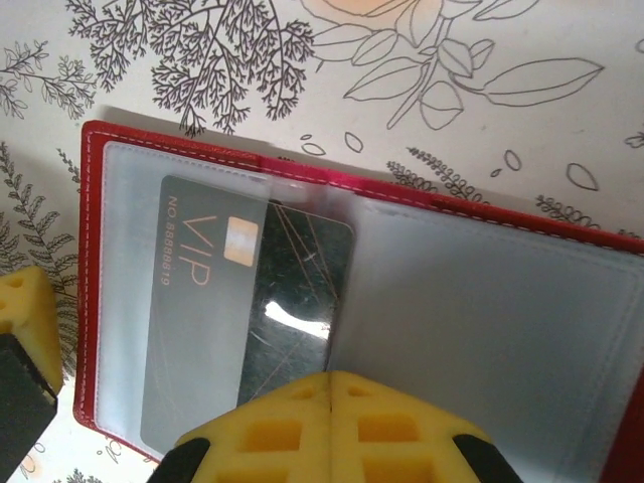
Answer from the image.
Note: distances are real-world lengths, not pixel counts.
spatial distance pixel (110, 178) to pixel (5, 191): 6 centimetres
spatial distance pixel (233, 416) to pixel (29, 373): 7 centimetres
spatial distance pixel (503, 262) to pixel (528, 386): 3 centimetres
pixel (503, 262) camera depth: 8 centimetres
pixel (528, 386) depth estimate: 8 centimetres
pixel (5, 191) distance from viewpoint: 14 centimetres
